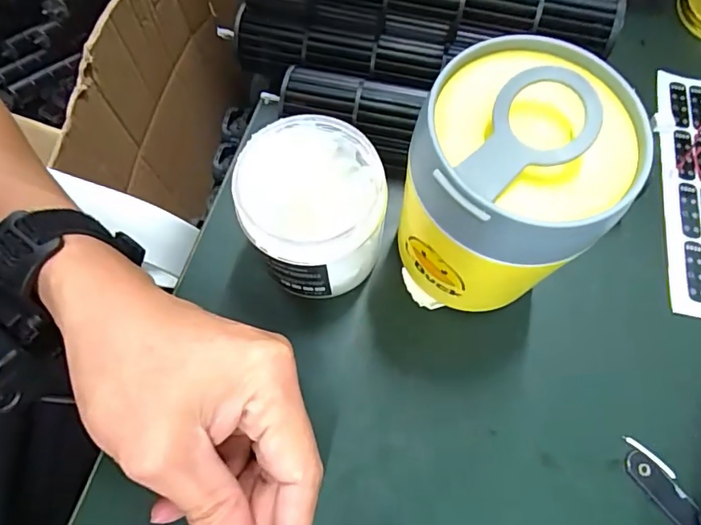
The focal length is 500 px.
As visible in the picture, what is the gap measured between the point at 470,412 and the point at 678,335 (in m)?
0.136

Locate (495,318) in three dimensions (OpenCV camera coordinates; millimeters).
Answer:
(85, 32, 283)

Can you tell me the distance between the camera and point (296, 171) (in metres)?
0.238

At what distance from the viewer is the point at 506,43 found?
0.648 ft

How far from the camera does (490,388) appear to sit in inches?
10.80

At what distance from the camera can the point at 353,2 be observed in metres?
0.291

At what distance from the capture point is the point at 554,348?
0.916ft

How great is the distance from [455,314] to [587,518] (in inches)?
4.81

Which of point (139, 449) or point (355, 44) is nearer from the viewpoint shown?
point (139, 449)

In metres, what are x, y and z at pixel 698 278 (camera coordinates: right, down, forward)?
(0.218, 0.010, 0.296)

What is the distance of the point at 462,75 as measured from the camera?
0.643 feet

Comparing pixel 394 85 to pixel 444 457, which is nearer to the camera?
pixel 444 457

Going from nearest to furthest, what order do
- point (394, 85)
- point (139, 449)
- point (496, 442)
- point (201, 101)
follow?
point (139, 449), point (496, 442), point (394, 85), point (201, 101)

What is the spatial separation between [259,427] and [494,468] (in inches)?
5.13

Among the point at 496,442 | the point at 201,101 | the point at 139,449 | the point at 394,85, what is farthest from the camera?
the point at 201,101

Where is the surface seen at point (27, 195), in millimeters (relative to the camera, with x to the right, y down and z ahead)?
(-168, -36, 270)

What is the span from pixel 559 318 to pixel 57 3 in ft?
4.521

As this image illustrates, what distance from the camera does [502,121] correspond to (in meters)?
0.183

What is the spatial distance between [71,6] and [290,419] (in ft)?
4.430

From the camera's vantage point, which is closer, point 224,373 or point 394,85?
point 224,373

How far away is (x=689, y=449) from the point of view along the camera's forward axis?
265 millimetres

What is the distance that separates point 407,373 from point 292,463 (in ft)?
0.300

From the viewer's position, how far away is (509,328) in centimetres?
28.2
